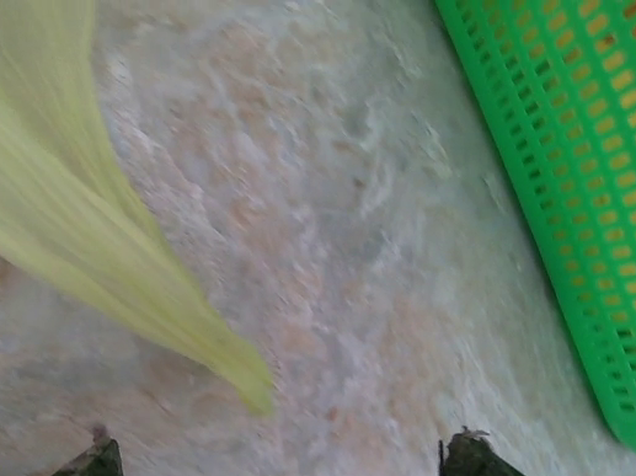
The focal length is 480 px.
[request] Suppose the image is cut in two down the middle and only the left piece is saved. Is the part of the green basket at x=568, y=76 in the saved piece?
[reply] no
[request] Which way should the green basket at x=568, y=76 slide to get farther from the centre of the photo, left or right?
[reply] right
